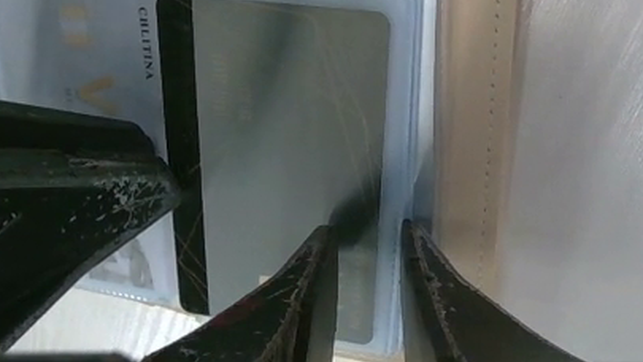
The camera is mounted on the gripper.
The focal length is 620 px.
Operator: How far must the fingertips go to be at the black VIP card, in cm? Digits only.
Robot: 4.2
